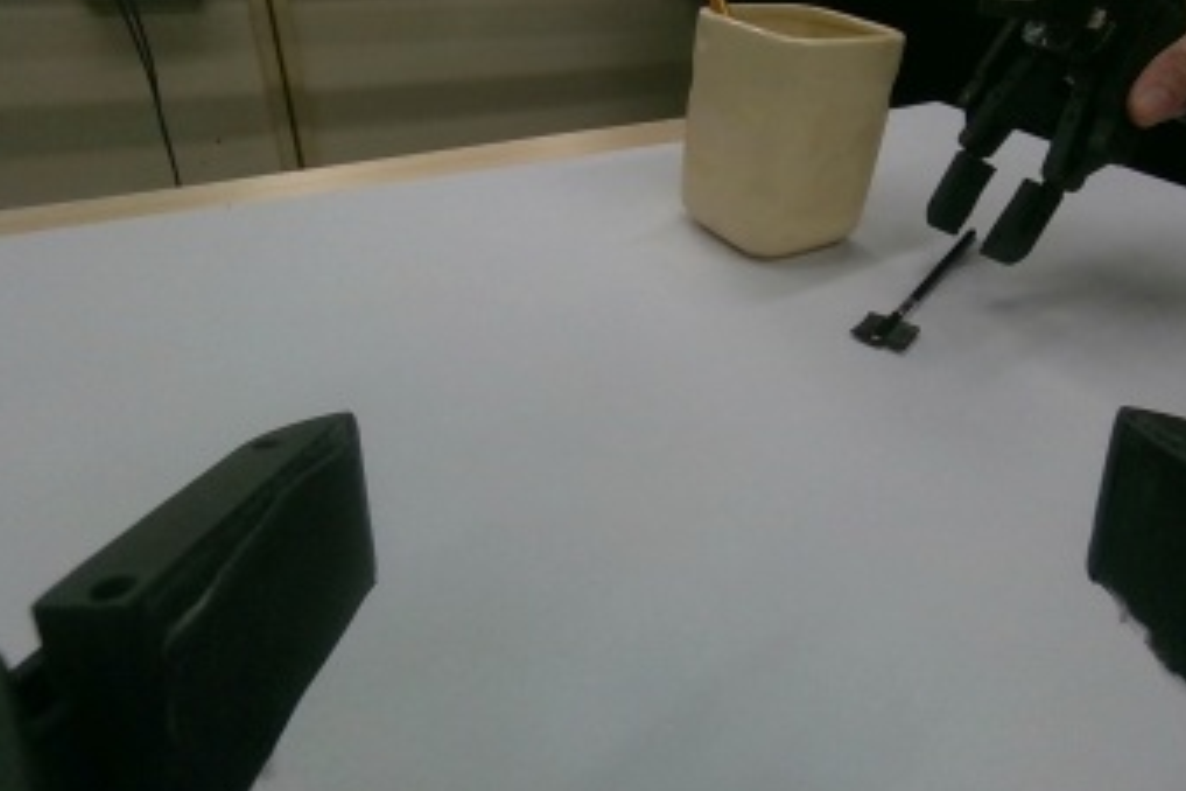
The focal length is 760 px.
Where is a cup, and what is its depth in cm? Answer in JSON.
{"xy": [788, 134], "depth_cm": 35.6}
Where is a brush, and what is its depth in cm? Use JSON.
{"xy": [914, 299], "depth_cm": 37.3}
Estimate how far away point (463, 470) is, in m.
0.251
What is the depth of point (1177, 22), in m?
0.316
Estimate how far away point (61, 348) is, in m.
0.287
